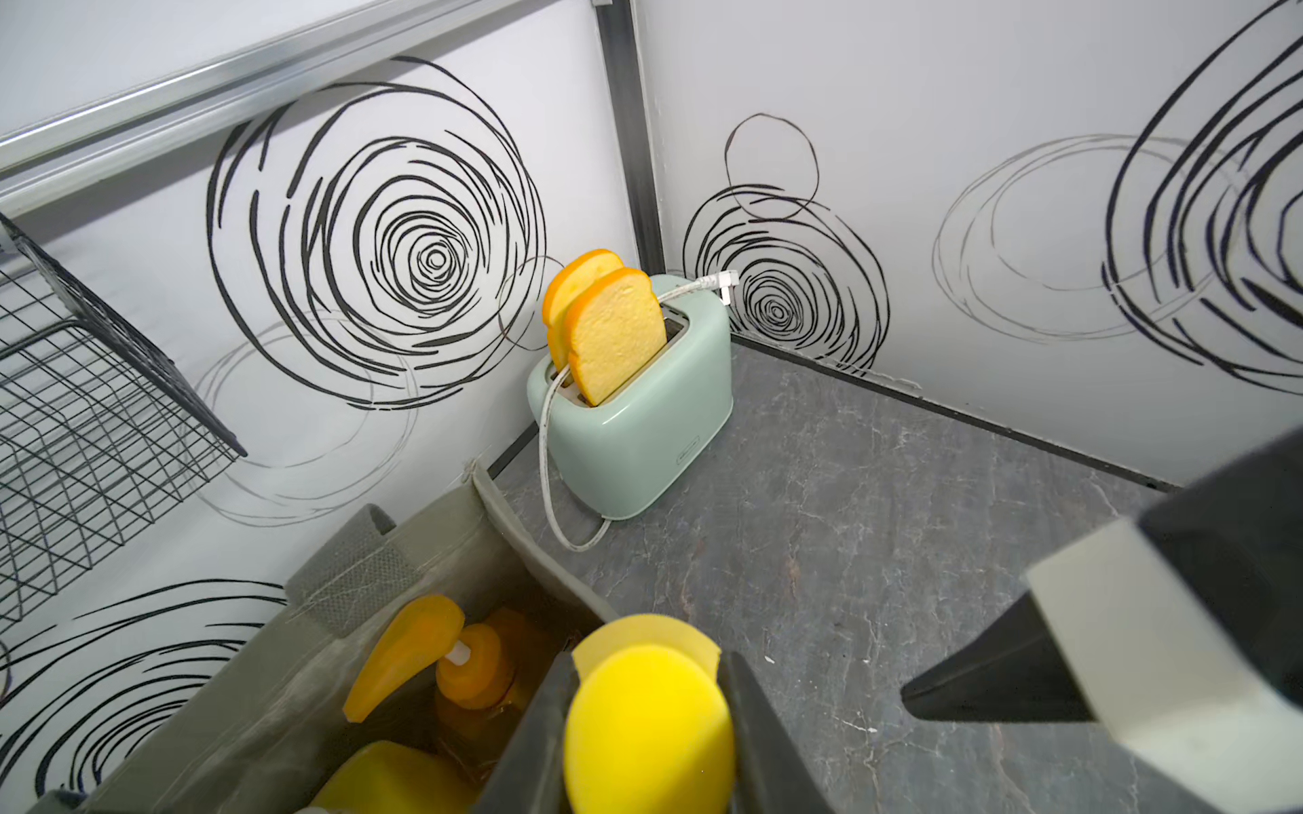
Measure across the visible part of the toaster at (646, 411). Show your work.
Real span ≈ 22.4 cm
Opposite edges: (561, 477), (730, 348)
Span in pixels = √((730 − 561)² + (477 − 348)²) = 213 px
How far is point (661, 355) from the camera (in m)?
0.441
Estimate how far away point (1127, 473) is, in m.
0.487
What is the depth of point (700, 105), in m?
0.547
